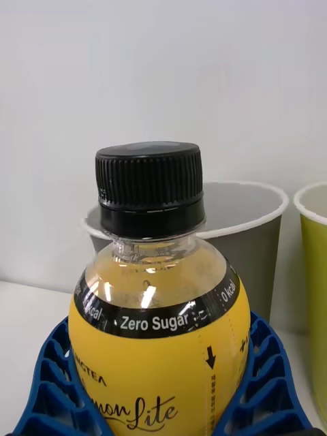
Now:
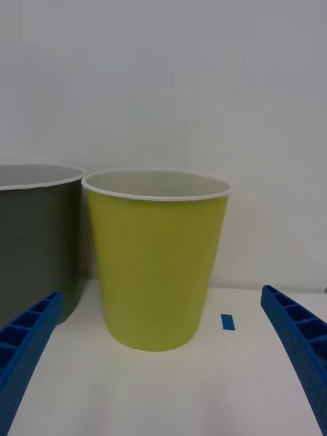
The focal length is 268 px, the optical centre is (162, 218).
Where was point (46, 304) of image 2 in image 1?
on the gripper
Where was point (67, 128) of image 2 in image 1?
[241, 126]
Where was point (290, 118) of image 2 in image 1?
out of view
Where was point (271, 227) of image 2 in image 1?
out of view
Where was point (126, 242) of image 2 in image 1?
out of view
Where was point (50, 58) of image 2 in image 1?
[218, 33]
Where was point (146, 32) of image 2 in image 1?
out of view
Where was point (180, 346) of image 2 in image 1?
out of view
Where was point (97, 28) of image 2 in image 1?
out of view
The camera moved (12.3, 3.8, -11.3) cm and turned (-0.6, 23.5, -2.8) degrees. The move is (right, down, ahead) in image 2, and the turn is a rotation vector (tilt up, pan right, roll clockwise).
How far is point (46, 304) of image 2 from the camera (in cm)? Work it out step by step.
Match in image 1: it moves with the camera, so can't triangulate
Depth by eye ≈ 13.3 cm
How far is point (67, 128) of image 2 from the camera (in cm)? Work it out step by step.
Match in image 1: (241, 126)
Lens distortion: small
Without the rotation = (241, 126) rotated by (0.6, -23.5, 2.8) degrees = (133, 127)
Disparity in x = 133 − 67 = 66 px
Pixels from centre = 133 − 162 = -29 px
Depth = (focal length × move right − pixels from centre × move ahead) / disparity = (268 × 12.3 − (-29) × (-11.3)) / 66 = (3296.4 − 327.7) / 66 = 2968.7 / 66 = 45.0 cm
